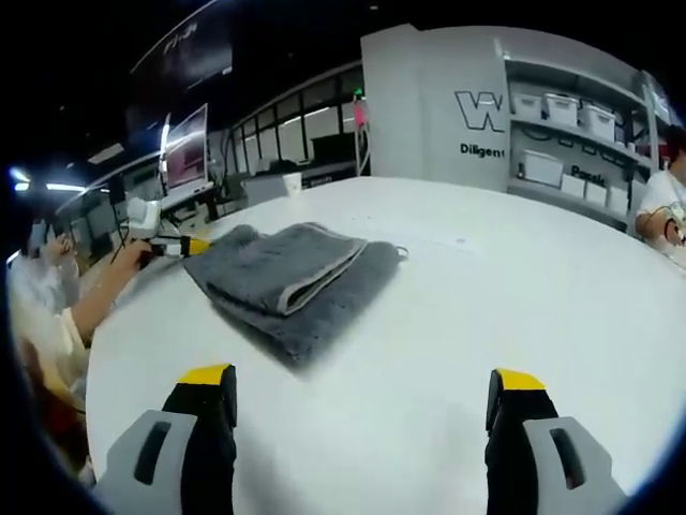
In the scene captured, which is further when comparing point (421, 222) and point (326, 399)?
point (421, 222)

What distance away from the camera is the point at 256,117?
165.73 inches

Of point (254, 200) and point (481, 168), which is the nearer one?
point (481, 168)

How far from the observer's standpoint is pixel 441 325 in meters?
0.20

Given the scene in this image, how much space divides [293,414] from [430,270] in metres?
0.23

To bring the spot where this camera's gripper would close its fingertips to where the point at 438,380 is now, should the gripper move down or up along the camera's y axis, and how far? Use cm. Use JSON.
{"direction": "down", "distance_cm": 2.8}

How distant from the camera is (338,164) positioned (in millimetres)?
2500

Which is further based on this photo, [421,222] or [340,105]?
[340,105]

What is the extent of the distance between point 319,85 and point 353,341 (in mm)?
4386

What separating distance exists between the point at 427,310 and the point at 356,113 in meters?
2.79

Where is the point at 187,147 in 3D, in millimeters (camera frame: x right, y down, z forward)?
(-516, -368, 477)

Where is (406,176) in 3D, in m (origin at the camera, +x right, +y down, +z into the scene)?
(0.606, -1.076, 2.482)

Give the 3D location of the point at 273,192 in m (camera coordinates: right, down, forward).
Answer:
(-0.838, -0.771, 2.136)

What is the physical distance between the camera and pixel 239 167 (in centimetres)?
543.5

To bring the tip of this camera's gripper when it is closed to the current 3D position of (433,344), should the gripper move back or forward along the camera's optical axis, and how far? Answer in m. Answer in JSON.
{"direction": "forward", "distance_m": 0.049}

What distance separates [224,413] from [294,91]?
4.77 m

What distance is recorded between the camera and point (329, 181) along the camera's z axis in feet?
8.21

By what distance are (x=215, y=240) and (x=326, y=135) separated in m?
3.92

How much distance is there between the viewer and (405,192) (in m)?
0.72

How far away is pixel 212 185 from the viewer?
0.52 meters

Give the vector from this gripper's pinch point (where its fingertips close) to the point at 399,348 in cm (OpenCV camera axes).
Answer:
(2.5, 1.2, 5.1)

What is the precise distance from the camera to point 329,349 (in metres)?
0.18

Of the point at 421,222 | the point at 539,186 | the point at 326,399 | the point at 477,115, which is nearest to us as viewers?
the point at 326,399

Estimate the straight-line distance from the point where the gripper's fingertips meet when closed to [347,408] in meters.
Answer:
0.04

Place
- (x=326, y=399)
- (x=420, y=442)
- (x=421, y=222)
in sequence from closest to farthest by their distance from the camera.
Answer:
(x=420, y=442)
(x=326, y=399)
(x=421, y=222)

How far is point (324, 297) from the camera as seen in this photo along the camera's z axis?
0.629ft

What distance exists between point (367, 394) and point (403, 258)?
209 millimetres
